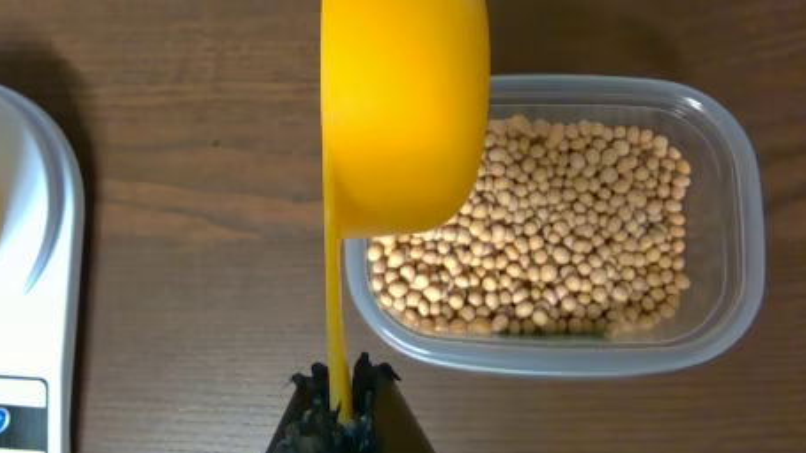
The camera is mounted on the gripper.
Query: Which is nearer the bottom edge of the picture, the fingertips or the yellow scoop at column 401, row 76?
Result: the fingertips
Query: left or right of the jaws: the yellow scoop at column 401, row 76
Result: right
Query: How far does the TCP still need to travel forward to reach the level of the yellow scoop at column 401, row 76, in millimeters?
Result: 31mm
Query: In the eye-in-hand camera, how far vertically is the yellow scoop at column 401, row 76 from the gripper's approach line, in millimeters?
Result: 51mm up
